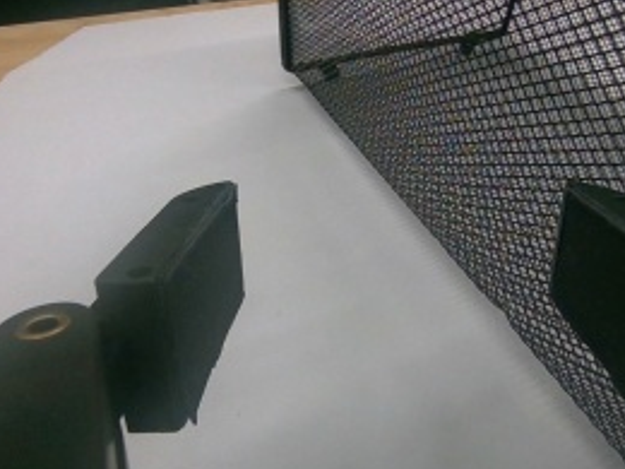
- Need depth of the spot at column 498, row 275 from the camera.
- 20.4 cm
- What's the distance between the spot at column 94, row 208 and the spot at column 306, row 378?
- 13.4 cm
- distance camera the spot at column 275, row 73
- 35.0 cm
- Which one is closer to the lens, the spot at column 15, row 462 or the spot at column 94, row 208, in this image?
- The spot at column 15, row 462
- Compute the depth of the spot at column 306, row 378 in camera coordinates.
- 17.6 cm
- What distance separates the spot at column 419, row 424 from the camera?
- 16.2 cm
- Quick one: depth of the spot at column 527, row 306?
- 19.1 cm
